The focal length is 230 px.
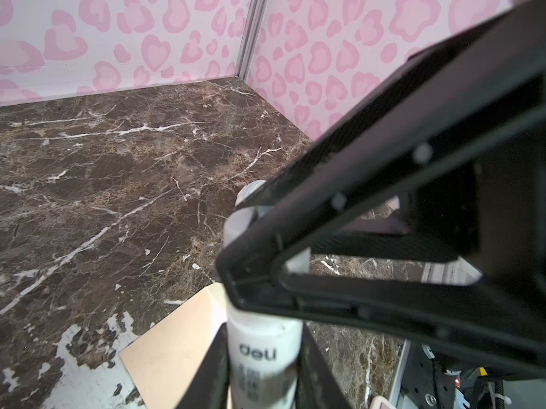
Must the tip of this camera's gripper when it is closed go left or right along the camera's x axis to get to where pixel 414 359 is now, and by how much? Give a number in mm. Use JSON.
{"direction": "right", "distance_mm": 220}

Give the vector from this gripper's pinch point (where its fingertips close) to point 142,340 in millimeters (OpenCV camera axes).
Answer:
(-141, 92, 156)

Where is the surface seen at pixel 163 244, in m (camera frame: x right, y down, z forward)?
(-0.159, 0.053, 0.323)

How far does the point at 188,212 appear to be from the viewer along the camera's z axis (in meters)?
0.369

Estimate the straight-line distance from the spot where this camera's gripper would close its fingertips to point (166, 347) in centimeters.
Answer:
22.2

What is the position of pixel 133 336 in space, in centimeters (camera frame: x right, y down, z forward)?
(-15.7, 13.9, 25.1)

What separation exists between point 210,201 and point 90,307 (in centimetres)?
20.9

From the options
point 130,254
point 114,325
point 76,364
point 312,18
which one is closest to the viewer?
point 76,364

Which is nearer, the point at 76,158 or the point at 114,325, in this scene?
the point at 114,325

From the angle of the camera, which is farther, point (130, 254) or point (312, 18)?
point (312, 18)

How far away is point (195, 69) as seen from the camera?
634 millimetres

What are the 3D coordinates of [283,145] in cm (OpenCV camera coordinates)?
(2.4, -14.3, 59.0)

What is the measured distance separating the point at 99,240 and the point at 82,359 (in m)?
0.129

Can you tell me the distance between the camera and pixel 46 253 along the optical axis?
10.34 inches

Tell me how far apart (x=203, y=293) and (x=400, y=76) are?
0.307 m

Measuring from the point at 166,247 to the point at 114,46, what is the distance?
42.3cm

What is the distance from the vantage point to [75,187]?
1.057 ft

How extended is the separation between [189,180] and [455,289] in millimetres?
408

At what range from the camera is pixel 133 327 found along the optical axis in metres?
0.255

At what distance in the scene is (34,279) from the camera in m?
0.244

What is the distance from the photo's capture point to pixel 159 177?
0.388 m

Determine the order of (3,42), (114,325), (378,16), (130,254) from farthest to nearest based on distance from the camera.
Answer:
(378,16), (3,42), (130,254), (114,325)

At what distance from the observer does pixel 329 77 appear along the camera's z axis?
632 mm

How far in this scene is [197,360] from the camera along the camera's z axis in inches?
10.19

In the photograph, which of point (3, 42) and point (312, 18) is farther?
point (312, 18)

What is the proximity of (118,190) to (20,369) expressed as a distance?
0.720 feet

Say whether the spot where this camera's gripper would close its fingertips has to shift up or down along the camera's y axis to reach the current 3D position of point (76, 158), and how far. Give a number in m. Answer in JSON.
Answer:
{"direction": "up", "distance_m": 0.120}
